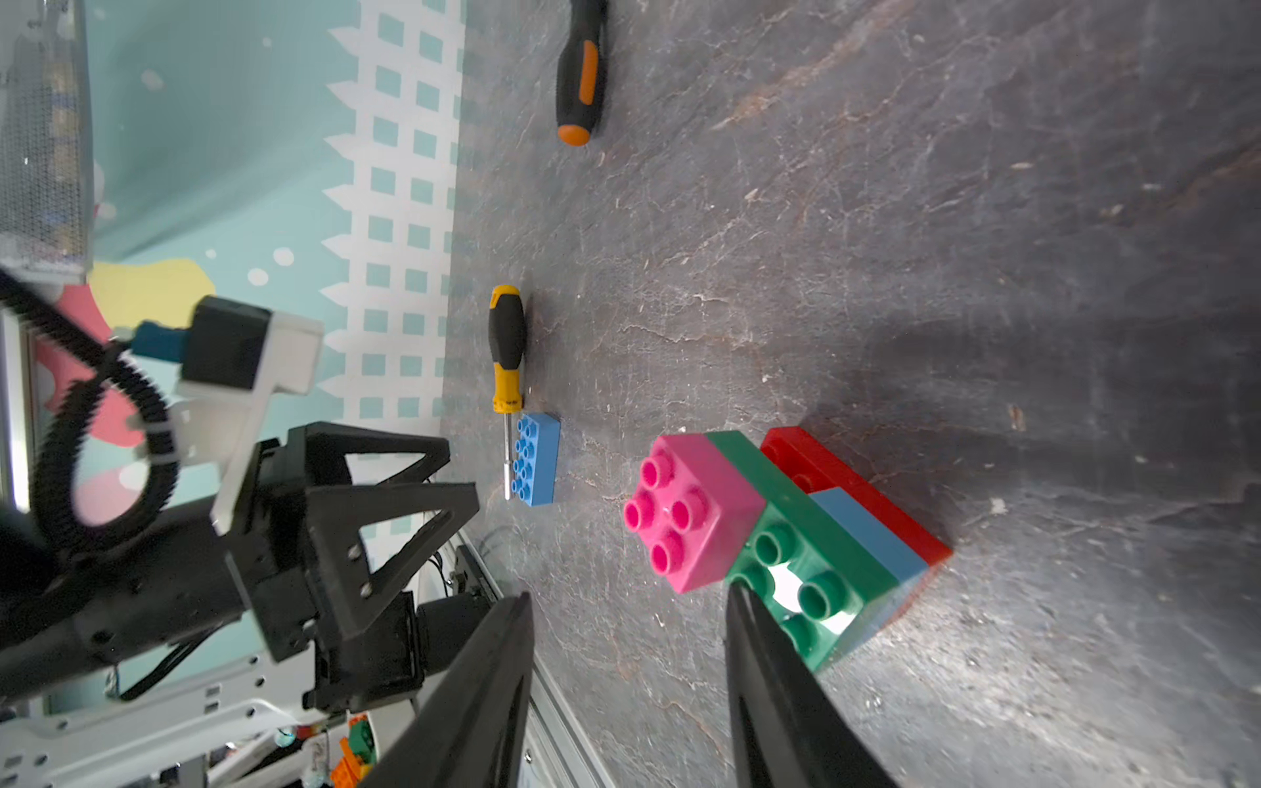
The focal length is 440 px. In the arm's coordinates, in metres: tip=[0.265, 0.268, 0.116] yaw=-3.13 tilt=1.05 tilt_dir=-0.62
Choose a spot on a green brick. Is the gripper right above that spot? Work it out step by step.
Green brick: at (856, 586)
Going straight down, the gripper lands at: (770, 583)
Error right in the image ≈ 0.023 m
Error up in the image ≈ 0.006 m
Image right, in the arm's axes = (cos(yaw), sin(yaw)) = (cos(-3.13), sin(-3.13)) = (-1.000, -0.012)
Image up, in the arm's axes = (-sin(yaw), cos(yaw)) = (0.012, -1.000)
Move = error right × image right + error up × image up = 0.023 × (-1.000, -0.012) + 0.006 × (0.012, -1.000) = (-0.023, -0.006) m
Goal = tip + move = (0.265, 0.268) + (-0.023, -0.006) = (0.242, 0.262) m
Distance to move = √((-0.023)² + (-0.006)²) = 0.024 m
Lined up (within 0.02 m)? 0.024 ≥ 0.02, so no
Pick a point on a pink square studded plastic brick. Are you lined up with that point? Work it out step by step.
Pink square studded plastic brick: at (693, 510)
Going straight down, the gripper lands at: (770, 583)
Error right in the image ≈ -0.009 m
Error up in the image ≈ 0.020 m
Image right, in the arm's axes = (cos(yaw), sin(yaw)) = (cos(-3.13), sin(-3.13)) = (-1.000, -0.012)
Image up, in the arm's axes = (-sin(yaw), cos(yaw)) = (0.012, -1.000)
Move = error right × image right + error up × image up = -0.009 × (-1.000, -0.012) + 0.020 × (0.012, -1.000) = (0.009, -0.020) m
Goal = tip + move = (0.265, 0.268) + (0.009, -0.020) = (0.274, 0.248) m
Distance to move = √(0.009² + (-0.020)²) = 0.022 m
Lined up (within 0.02 m)? 0.022 ≥ 0.02, so no
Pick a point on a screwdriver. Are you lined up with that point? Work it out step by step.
Screwdriver: at (506, 332)
Going straight down, the gripper lands at: (770, 583)
Error right in the image ≈ -0.294 m
Error up in the image ≈ 0.111 m
Image right, in the arm's axes = (cos(yaw), sin(yaw)) = (cos(-3.13), sin(-3.13)) = (-1.000, -0.012)
Image up, in the arm's axes = (-sin(yaw), cos(yaw)) = (0.012, -1.000)
Move = error right × image right + error up × image up = -0.294 × (-1.000, -0.012) + 0.111 × (0.012, -1.000) = (0.295, -0.107) m
Goal = tip + move = (0.265, 0.268) + (0.295, -0.107) = (0.560, 0.161) m
Distance to move = √(0.295² + (-0.107)²) = 0.314 m
Lined up (within 0.02 m)? 0.314 ≥ 0.02, so no
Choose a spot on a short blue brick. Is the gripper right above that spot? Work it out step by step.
Short blue brick: at (540, 428)
Going straight down, the gripper lands at: (770, 583)
Error right in the image ≈ -0.238 m
Error up in the image ≈ 0.035 m
Image right, in the arm's axes = (cos(yaw), sin(yaw)) = (cos(-3.13), sin(-3.13)) = (-1.000, -0.012)
Image up, in the arm's axes = (-sin(yaw), cos(yaw)) = (0.012, -1.000)
Move = error right × image right + error up × image up = -0.238 × (-1.000, -0.012) + 0.035 × (0.012, -1.000) = (0.238, -0.032) m
Goal = tip + move = (0.265, 0.268) + (0.238, -0.032) = (0.503, 0.236) m
Distance to move = √(0.238² + (-0.032)²) = 0.240 m
Lined up (within 0.02 m)? 0.240 ≥ 0.02, so no
